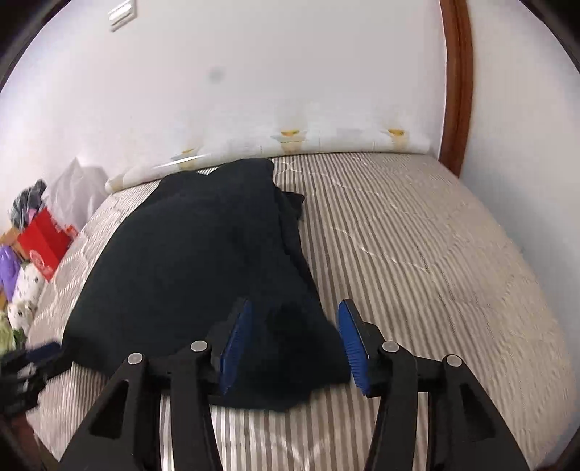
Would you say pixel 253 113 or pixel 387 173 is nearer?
pixel 387 173

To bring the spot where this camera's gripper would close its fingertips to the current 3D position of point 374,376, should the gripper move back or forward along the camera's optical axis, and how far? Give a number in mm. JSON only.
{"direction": "back", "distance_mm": 62}

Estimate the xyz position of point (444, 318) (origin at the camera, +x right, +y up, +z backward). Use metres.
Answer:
(0.147, -0.071, -0.171)

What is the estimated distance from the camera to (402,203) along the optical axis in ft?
1.003

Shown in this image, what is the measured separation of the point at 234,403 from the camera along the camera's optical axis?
12.9 cm

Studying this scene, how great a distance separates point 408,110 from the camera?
0.417 m

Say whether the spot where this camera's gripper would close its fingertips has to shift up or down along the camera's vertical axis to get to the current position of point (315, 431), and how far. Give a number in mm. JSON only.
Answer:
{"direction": "down", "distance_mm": 102}

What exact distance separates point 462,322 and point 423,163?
0.368 meters

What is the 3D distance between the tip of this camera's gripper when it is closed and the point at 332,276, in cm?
10.5

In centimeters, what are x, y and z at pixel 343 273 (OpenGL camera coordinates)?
(5.4, -3.0, -22.6)

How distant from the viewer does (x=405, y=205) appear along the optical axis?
0.986 feet

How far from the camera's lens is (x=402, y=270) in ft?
0.718

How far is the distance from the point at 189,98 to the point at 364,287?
51.9cm

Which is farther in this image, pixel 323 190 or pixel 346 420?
pixel 323 190

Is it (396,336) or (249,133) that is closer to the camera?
(396,336)

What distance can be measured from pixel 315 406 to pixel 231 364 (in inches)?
4.21

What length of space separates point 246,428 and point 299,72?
0.567 m

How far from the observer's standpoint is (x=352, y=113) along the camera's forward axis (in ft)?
1.423

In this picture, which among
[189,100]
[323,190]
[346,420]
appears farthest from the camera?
[189,100]

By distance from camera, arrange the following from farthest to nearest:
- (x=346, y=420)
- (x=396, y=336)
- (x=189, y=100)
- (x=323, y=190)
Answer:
1. (x=189, y=100)
2. (x=323, y=190)
3. (x=396, y=336)
4. (x=346, y=420)

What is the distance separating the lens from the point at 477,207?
28.3 cm

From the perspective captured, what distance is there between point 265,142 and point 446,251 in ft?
1.297

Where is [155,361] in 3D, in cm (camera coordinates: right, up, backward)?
(-5.3, -4.6, -6.7)

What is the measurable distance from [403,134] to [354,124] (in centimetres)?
11.8

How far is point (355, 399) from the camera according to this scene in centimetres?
13.7

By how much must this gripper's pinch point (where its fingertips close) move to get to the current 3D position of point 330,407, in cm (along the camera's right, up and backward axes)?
(2.8, -8.8, -0.7)

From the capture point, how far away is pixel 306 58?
1.151 feet
